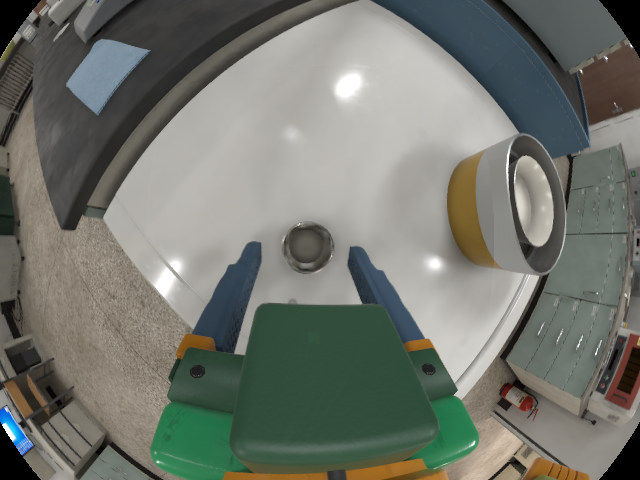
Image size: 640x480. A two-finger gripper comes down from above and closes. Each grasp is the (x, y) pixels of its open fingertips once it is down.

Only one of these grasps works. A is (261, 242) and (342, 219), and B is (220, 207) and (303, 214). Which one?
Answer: A

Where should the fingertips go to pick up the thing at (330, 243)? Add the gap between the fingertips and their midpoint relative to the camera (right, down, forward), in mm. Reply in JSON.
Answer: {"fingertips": [[285, 274], [327, 218]], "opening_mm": 64, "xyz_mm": [-12, 6, 202]}

